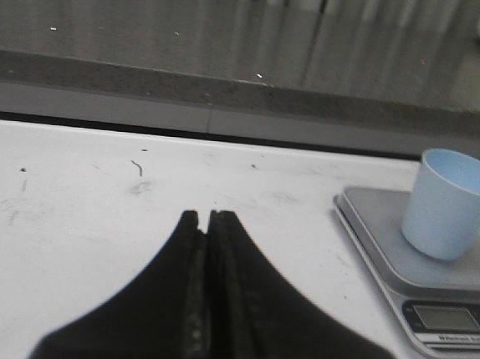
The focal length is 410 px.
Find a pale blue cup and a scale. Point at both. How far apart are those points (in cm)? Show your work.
Pale blue cup: pixel (441, 217), depth ≈ 36.6 cm
Scale: pixel (432, 294), depth ≈ 36.3 cm
Gap across the image ≈ 6.8 cm
Depth gap = 36.6 − 36.3 = 0.3 cm
Straight-line distance = √(gap across the image² + depth gap²) = √(6.8² + 0.3²) = 6.8 cm
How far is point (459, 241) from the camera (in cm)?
37.3
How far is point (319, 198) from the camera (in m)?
0.516
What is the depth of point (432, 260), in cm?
38.9
